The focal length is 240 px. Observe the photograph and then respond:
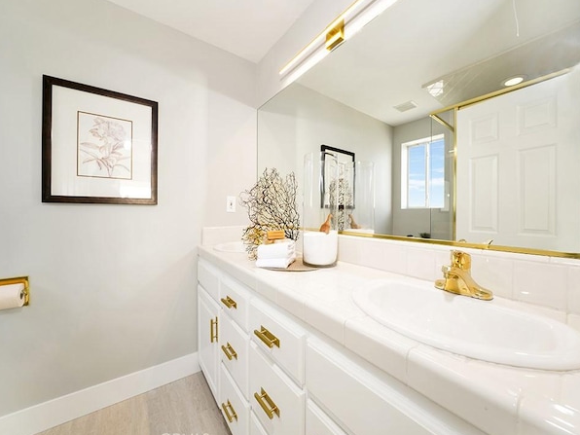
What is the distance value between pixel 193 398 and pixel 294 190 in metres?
1.41

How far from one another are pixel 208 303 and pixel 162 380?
65 cm

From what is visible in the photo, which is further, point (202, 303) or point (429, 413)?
point (202, 303)

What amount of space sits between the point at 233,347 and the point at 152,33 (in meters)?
1.87

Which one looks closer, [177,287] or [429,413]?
[429,413]

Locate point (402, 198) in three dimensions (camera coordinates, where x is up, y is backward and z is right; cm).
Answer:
(8, -102, 47)

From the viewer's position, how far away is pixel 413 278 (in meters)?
0.92

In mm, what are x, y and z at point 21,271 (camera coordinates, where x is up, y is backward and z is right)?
(-257, -1202, -1292)

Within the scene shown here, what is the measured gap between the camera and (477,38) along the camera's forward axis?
776mm

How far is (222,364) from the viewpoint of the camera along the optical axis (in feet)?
4.02

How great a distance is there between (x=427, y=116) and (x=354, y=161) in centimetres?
39

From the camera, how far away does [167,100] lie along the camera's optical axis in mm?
1569

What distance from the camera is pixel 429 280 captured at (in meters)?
0.89

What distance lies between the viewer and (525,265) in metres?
0.69

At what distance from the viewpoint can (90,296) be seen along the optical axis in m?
1.36

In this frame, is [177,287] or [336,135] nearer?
[336,135]

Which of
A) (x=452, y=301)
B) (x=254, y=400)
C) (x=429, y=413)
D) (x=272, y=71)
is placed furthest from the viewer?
(x=272, y=71)

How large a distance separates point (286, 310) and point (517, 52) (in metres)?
1.03

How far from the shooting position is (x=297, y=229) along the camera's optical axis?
1.53m

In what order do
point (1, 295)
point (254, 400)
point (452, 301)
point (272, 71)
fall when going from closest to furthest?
point (452, 301) → point (254, 400) → point (1, 295) → point (272, 71)

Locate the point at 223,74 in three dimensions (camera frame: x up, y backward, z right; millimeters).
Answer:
(1057, -1789, -489)

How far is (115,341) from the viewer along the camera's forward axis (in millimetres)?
1442

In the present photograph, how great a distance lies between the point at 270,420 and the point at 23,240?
4.58 feet
